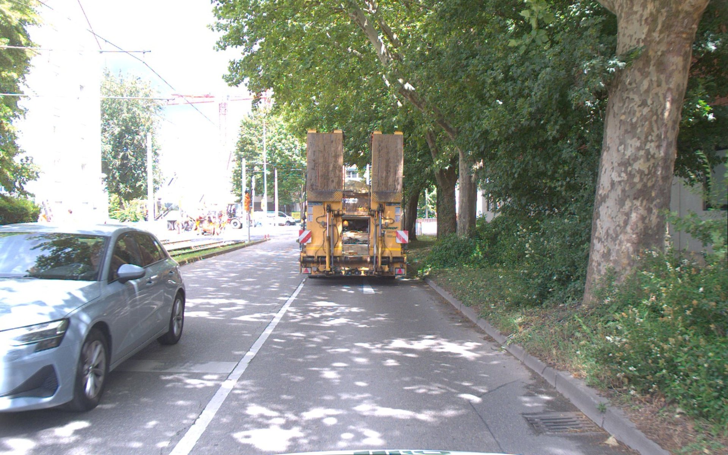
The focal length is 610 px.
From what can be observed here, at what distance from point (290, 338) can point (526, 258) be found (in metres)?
3.55

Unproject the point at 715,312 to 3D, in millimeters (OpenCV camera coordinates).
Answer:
(2731, 670, 4844)

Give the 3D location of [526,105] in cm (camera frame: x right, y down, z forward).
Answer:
(197, -143, 774)

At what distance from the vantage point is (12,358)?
4586mm

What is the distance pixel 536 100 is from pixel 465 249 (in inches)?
367

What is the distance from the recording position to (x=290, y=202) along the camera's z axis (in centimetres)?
7771

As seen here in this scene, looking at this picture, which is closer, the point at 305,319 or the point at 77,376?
the point at 77,376

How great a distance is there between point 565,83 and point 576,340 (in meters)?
3.07

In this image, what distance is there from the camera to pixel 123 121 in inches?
2901

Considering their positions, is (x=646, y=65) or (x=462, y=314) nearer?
(x=646, y=65)

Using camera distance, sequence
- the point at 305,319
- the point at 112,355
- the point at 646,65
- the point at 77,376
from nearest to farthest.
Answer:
the point at 77,376 → the point at 112,355 → the point at 646,65 → the point at 305,319

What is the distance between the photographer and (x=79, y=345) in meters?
4.82

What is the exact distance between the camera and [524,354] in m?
6.67

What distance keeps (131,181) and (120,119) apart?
7.47 meters

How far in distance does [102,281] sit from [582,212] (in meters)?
5.90

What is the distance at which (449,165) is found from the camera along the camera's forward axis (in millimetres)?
19485

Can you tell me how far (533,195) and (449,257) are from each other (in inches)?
276

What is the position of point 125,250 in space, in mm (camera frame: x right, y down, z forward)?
(-2458, 255, 6157)

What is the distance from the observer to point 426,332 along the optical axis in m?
8.48

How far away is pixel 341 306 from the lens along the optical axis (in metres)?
11.0

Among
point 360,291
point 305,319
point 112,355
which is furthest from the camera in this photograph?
point 360,291

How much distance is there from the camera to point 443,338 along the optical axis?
7.97 metres
